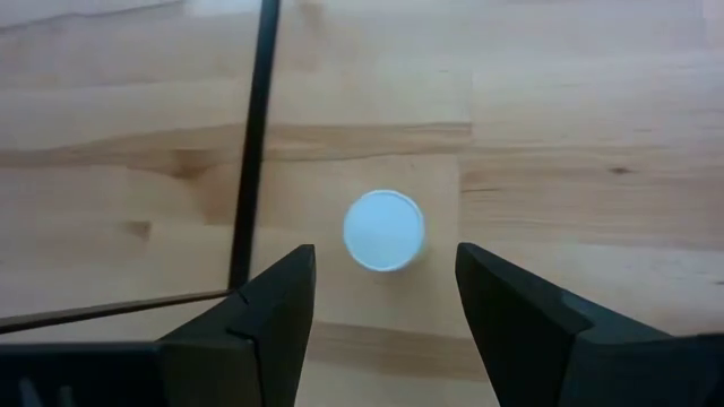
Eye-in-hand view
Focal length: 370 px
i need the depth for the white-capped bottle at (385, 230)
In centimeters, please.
It's 11.8 cm away.

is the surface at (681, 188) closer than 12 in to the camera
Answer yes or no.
yes

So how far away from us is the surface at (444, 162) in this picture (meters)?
0.179 m, roughly.

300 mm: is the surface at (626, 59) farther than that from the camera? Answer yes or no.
no

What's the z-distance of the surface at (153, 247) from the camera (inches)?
The depth is 8.5 in.

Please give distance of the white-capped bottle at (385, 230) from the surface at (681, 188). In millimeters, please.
131 mm or so.

